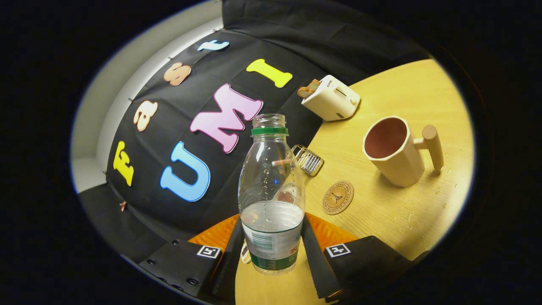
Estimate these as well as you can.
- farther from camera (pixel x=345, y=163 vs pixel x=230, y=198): pixel x=230, y=198
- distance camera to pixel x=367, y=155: 15.7 cm
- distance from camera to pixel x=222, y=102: 66.4 cm
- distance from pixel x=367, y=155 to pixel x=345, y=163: 22.1 cm
